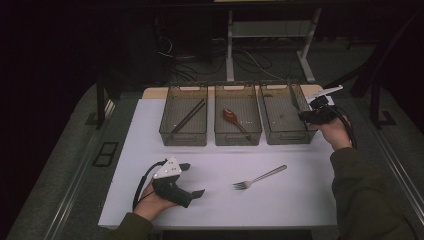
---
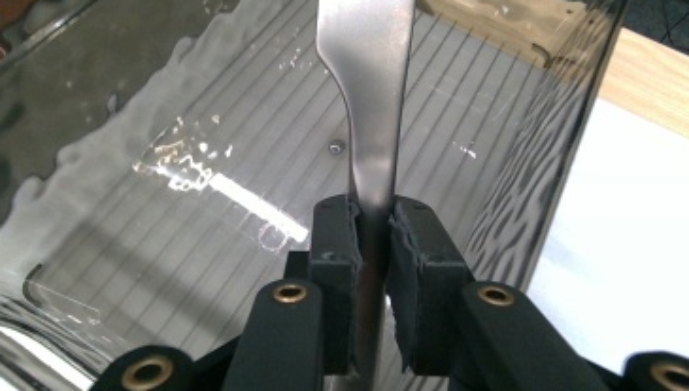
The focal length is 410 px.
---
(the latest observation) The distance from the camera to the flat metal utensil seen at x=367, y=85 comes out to 9.2 cm.
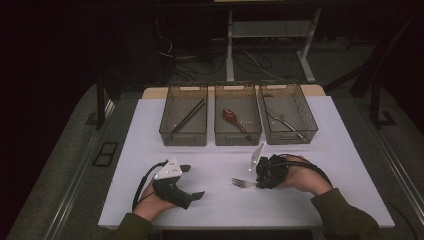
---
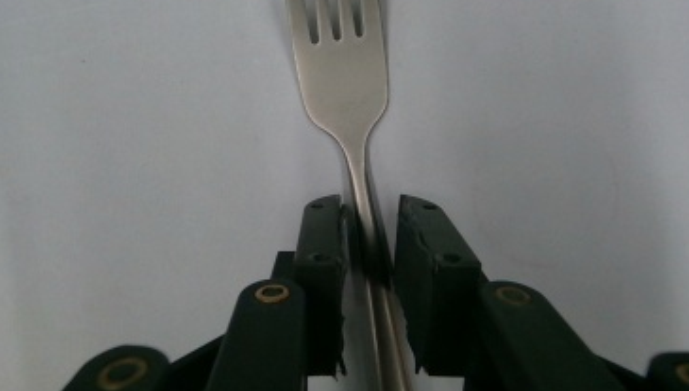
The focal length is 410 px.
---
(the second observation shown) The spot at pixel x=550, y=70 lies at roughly 23.1 cm from the camera.
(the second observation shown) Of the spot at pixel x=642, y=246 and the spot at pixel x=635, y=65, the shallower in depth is the spot at pixel x=642, y=246.
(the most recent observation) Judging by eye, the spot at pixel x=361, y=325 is 9.6 cm from the camera.
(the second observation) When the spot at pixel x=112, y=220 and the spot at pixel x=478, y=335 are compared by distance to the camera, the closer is the spot at pixel x=478, y=335.
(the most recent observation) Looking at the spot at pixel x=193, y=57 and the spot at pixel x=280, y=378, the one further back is the spot at pixel x=193, y=57.
